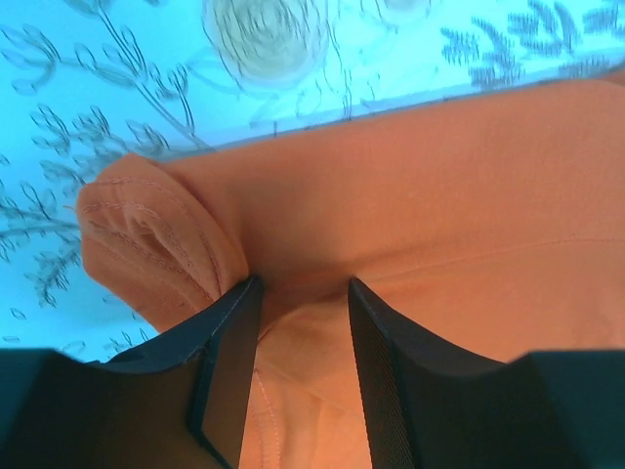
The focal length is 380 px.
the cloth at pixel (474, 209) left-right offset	6.7 cm to the right
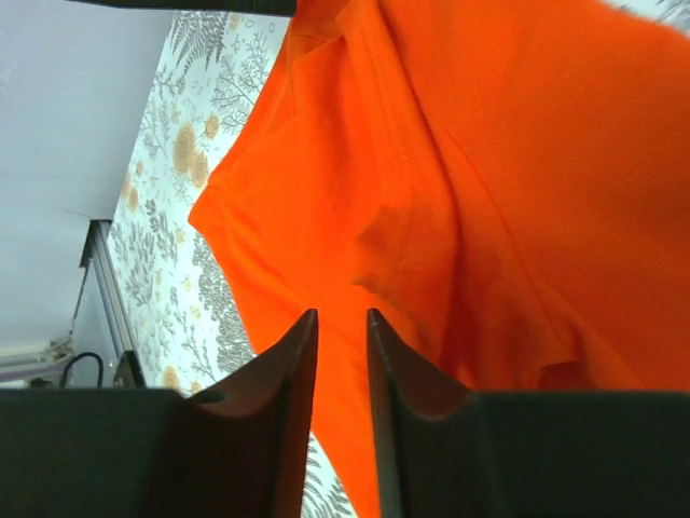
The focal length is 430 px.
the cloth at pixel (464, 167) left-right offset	4.8 cm to the right
